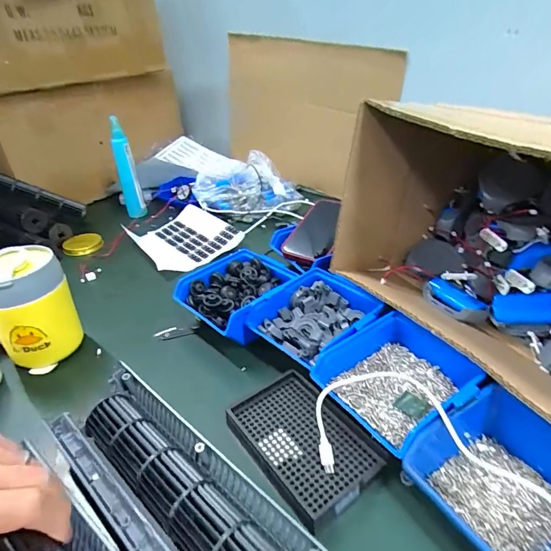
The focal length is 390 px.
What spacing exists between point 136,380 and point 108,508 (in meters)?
0.118

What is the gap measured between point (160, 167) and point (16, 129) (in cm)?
28.5

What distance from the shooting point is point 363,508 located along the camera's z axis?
0.335 meters

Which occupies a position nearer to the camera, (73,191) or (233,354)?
(233,354)

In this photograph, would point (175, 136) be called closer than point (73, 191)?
No

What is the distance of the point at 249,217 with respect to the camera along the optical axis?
2.732ft

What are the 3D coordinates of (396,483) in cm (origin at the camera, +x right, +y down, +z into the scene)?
(10.6, 18.2, 34.6)

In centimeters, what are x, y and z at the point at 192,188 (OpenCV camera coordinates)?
(-18.0, -18.8, 85.7)

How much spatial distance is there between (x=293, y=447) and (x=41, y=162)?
32.31 inches

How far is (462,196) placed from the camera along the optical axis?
0.594 meters

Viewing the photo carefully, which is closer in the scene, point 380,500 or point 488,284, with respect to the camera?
point 380,500

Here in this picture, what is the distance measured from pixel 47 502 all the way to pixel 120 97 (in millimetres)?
939

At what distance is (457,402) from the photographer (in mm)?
338

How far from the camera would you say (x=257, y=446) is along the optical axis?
1.212ft

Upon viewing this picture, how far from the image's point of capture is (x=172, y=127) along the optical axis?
108.8 cm

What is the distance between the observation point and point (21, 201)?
837 mm

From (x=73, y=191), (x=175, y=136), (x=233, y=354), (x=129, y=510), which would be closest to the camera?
(x=129, y=510)

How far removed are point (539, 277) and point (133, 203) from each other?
82.2 centimetres

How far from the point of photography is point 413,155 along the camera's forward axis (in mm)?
508

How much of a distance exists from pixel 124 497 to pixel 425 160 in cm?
49.5

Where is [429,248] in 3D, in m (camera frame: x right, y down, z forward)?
(0.240, -0.042, 0.614)

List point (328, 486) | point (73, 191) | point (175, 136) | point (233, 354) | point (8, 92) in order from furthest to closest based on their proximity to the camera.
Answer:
point (175, 136), point (73, 191), point (8, 92), point (233, 354), point (328, 486)

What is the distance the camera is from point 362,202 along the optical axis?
55.5 cm
